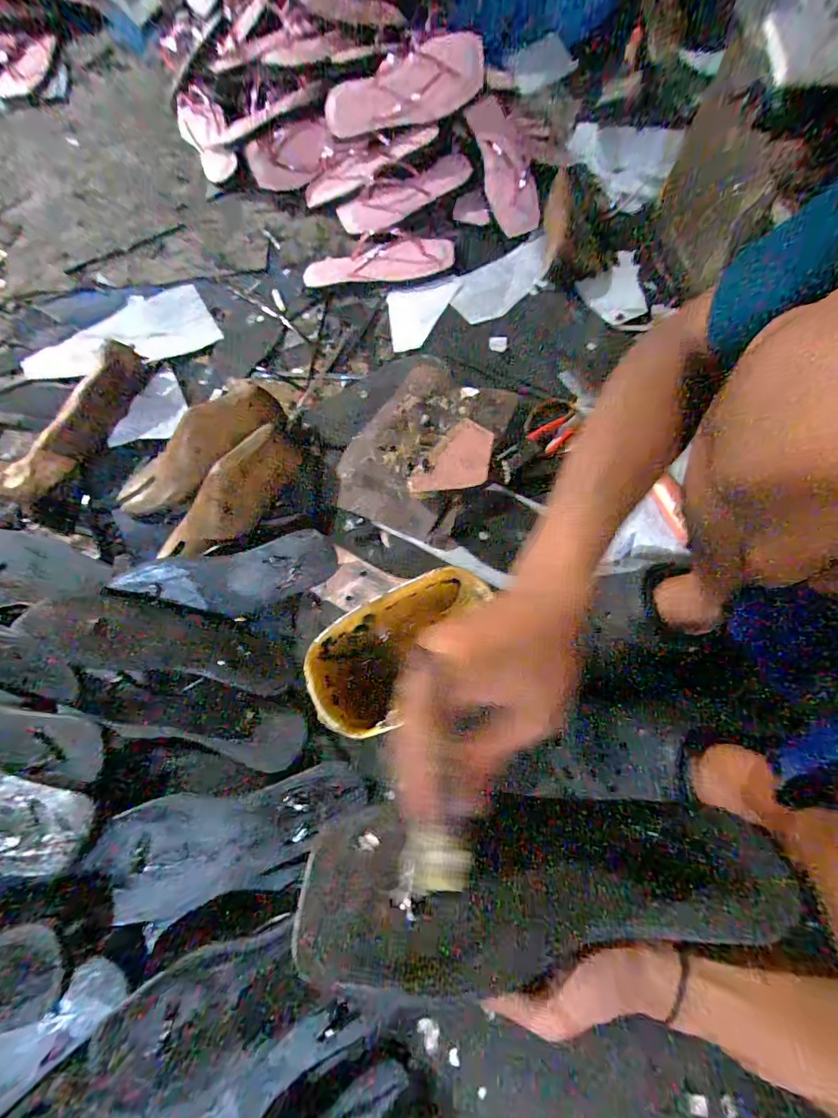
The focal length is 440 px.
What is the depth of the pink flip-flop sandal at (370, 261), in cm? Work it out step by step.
Edge pixels: (306, 268), (454, 257)
Real size ~ 24.8 cm
Size in pixels = sqrt((454 - 306)**2 + (268 - 257)**2) = 148 px
Depth = focal length * real size / size in pixels = 440 * 24.8 / 148 = 73.7 cm
